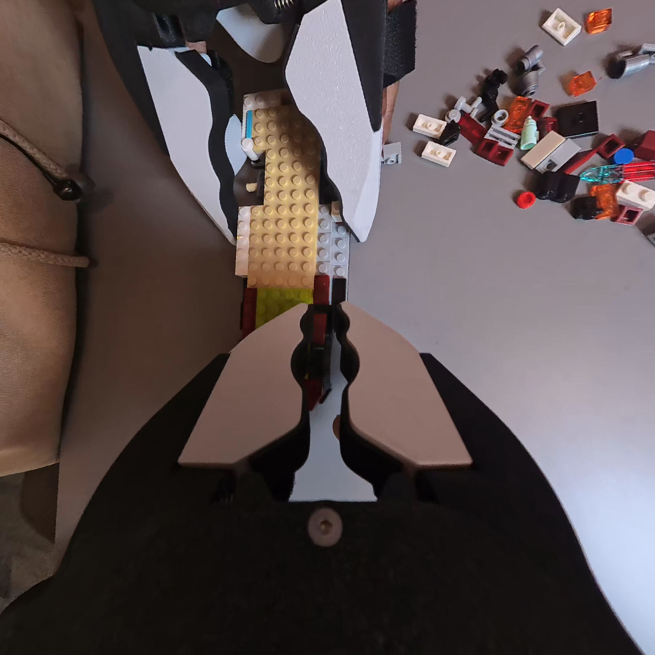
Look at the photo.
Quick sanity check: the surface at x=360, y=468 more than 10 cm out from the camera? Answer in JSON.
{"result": false}
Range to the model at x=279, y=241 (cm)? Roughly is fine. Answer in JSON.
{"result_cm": 16}
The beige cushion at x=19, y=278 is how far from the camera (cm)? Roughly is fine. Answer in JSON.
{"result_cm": 16}
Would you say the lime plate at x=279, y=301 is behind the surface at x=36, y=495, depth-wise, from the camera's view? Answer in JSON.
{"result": false}
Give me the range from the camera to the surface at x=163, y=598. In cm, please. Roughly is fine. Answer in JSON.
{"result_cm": 4}
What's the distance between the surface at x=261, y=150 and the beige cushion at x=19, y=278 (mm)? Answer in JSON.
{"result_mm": 157}
